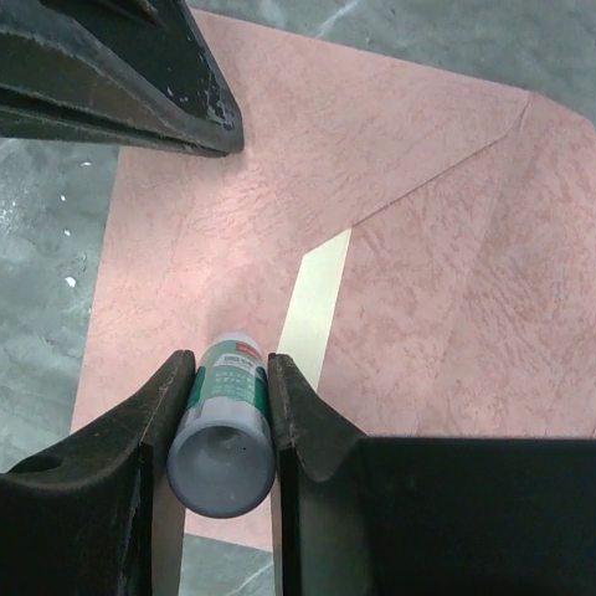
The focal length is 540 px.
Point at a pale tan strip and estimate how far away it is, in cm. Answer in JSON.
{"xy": [313, 298], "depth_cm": 16.6}
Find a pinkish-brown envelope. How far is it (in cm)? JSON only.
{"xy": [507, 332], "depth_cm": 16.7}
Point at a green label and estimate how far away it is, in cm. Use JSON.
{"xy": [232, 378], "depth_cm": 12.3}
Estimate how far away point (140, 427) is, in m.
0.090
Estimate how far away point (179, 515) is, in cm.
11.5
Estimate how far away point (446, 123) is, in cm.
15.2
